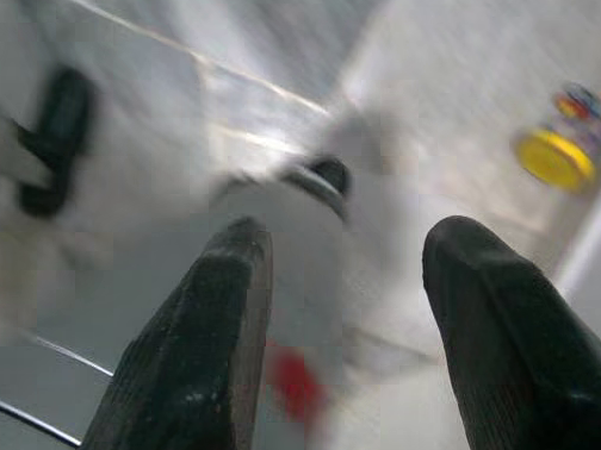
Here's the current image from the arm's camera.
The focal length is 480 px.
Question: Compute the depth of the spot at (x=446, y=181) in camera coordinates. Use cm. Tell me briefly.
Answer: The spot at (x=446, y=181) sits about 62.4 cm away.

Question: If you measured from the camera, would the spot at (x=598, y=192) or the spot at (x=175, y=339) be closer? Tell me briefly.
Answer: The spot at (x=175, y=339).

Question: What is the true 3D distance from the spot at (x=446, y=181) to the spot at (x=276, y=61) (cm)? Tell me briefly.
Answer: I'd say 26.8 cm.

